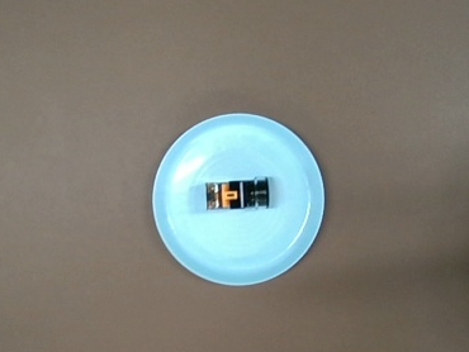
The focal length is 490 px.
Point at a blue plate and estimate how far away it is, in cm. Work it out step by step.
Location: (245, 247)
Endpoints: (152, 199), (323, 199)
Size in the image = 323 − 152 = 171 px
Actual size ≈ 18.6 cm
Distance = focal length × actual size ÷ size in the image = 490 × 18.6 ÷ 171 = 53.3 cm
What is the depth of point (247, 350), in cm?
57.4
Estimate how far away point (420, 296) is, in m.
0.548
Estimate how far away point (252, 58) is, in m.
0.528
